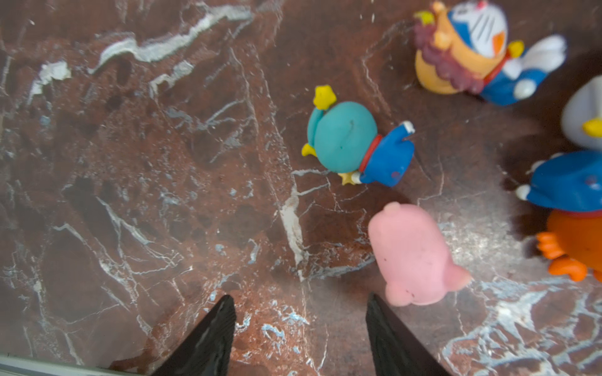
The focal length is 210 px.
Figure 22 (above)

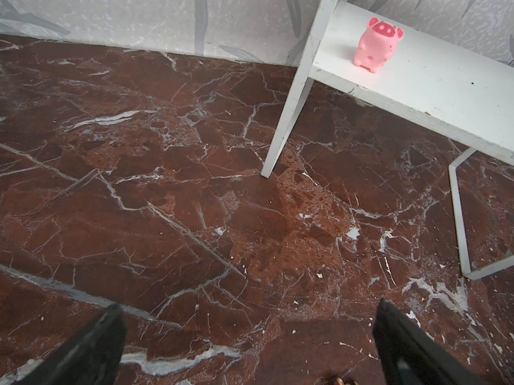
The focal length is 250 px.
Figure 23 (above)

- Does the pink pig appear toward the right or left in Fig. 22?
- Right.
